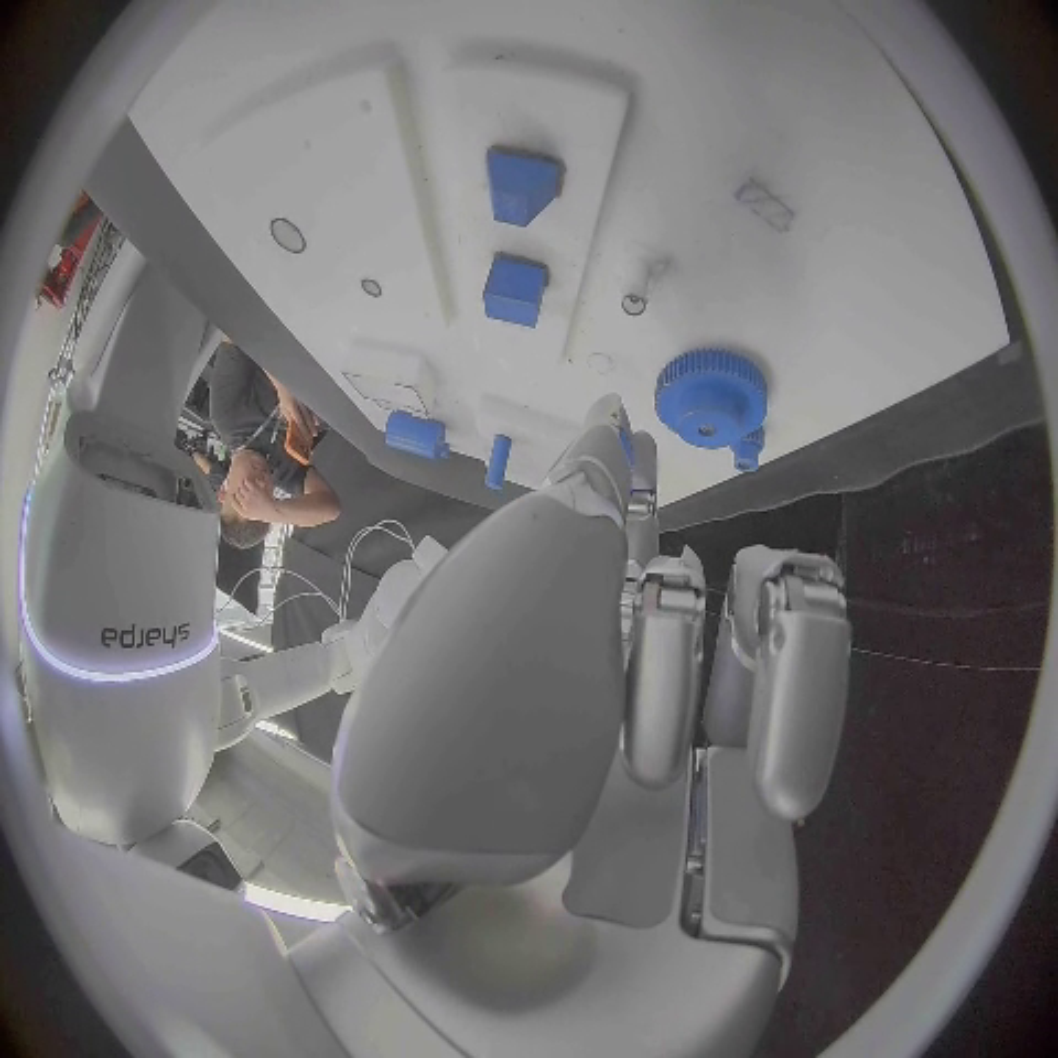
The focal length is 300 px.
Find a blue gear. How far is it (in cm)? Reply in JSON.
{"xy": [713, 400], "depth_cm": 12.0}
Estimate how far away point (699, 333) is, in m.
0.11
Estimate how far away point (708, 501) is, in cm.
28.4
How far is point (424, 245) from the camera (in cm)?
9.9
